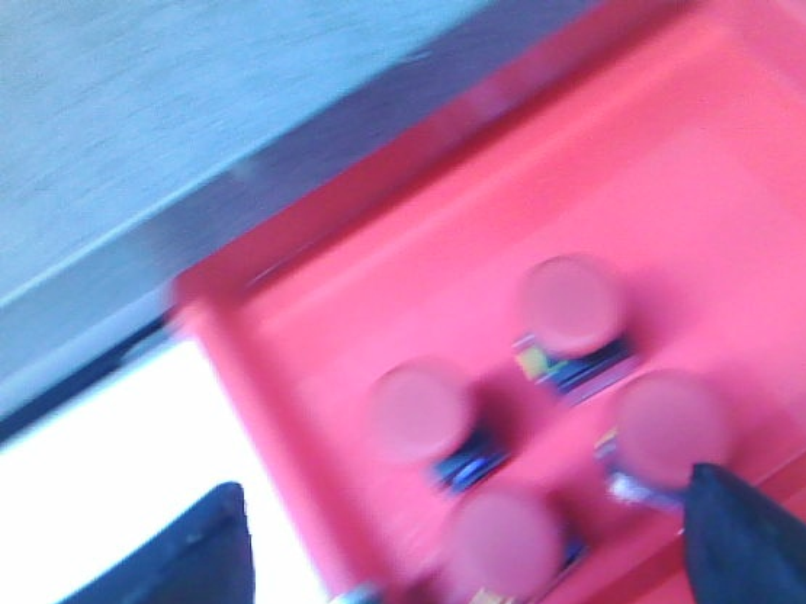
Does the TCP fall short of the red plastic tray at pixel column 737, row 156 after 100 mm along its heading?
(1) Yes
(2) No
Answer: 1
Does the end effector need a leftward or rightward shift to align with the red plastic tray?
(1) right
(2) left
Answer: 1
